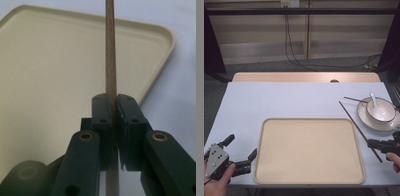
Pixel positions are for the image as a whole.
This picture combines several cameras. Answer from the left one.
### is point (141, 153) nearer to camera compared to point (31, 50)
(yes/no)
yes

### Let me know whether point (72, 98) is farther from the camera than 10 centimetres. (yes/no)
yes

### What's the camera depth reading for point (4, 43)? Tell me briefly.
The distance from the camera to point (4, 43) is 35.8 centimetres.

